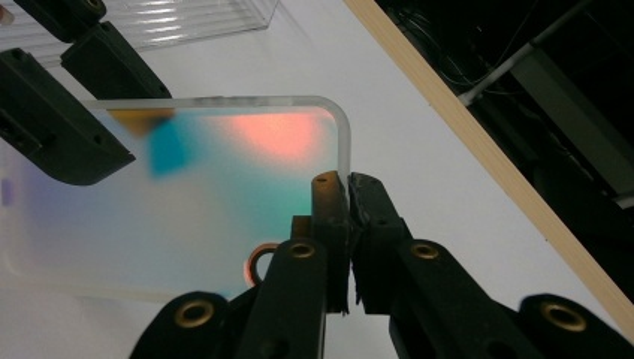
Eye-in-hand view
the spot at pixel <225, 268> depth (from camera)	10.5 centimetres.
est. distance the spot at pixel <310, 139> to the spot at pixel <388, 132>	25.9 centimetres.
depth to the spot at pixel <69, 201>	11.3 centimetres.
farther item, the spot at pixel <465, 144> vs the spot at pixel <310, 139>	The spot at pixel <465, 144>.
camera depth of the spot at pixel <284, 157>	9.4 centimetres.
